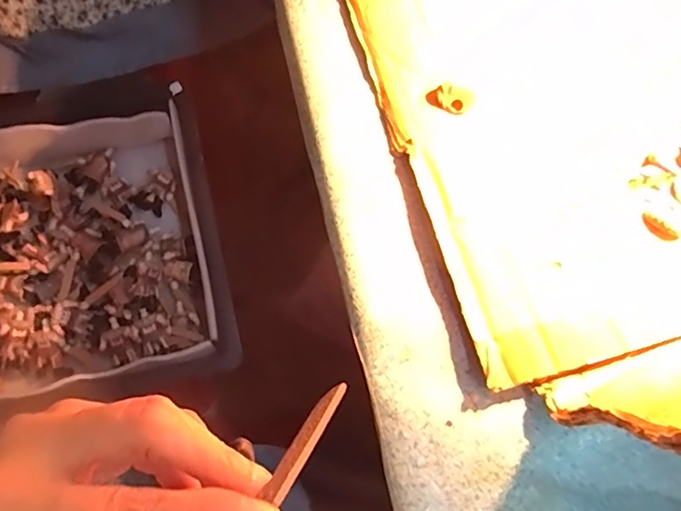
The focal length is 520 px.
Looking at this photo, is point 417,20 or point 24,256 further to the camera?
point 24,256

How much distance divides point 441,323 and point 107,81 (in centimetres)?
56.0

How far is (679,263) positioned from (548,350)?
0.093 m

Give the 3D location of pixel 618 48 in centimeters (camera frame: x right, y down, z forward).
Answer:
(17.1, -12.8, 33.4)

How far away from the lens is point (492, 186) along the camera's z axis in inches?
11.98

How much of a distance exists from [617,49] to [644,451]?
23.5 cm

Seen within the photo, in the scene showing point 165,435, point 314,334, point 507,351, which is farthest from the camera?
point 314,334

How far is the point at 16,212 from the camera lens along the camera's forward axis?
55.6 cm

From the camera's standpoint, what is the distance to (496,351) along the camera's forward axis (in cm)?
27.8

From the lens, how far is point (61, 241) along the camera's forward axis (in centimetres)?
55.1

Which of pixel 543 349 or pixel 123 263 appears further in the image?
pixel 123 263

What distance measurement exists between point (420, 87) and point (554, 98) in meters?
0.081

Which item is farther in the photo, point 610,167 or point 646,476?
point 610,167

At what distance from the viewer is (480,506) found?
270mm

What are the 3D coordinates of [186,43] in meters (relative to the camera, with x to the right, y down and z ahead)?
(-0.187, -0.256, 0.625)

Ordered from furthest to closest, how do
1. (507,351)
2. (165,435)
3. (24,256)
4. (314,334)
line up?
(314,334) → (24,256) → (507,351) → (165,435)

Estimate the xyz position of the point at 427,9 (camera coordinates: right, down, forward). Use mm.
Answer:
(53, -151, 325)

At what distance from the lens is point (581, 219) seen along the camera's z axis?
303 mm

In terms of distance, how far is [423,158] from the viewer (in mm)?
305

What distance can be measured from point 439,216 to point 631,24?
180 millimetres

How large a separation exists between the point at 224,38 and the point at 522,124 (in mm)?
404

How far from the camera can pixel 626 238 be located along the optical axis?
30.2 centimetres

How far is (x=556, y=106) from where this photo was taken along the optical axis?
32.1 centimetres
